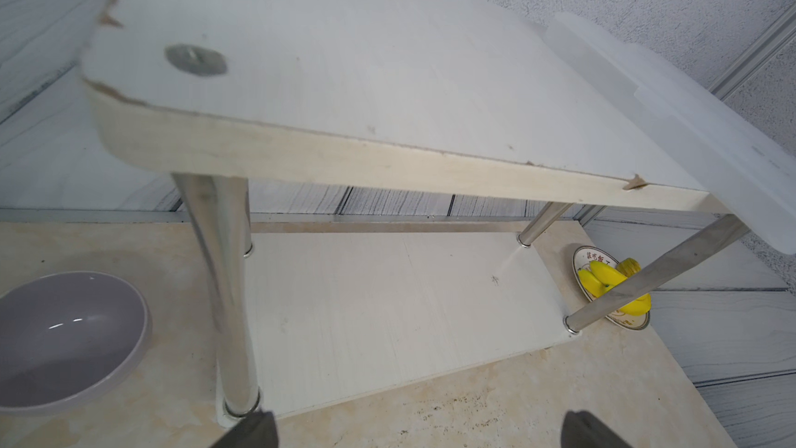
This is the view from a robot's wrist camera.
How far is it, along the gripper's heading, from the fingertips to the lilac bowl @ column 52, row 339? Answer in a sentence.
Projected onto the approach axis, the distance from the fingertips to the lilac bowl @ column 52, row 339 comes to 15.1 centimeters.

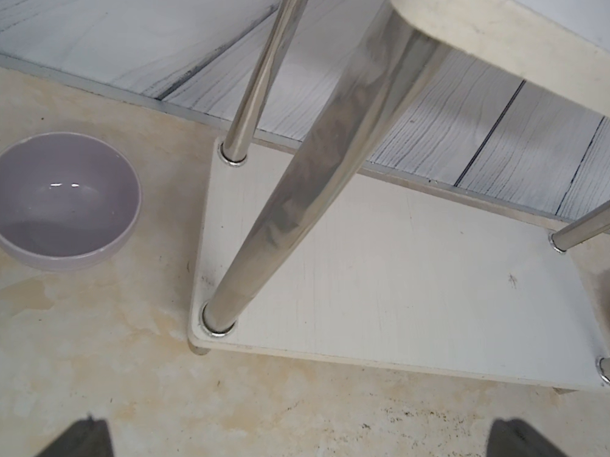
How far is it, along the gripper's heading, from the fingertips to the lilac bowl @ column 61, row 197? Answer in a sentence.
Projected onto the approach axis, the distance from the fingertips to the lilac bowl @ column 61, row 197 comes to 26.1 centimeters.

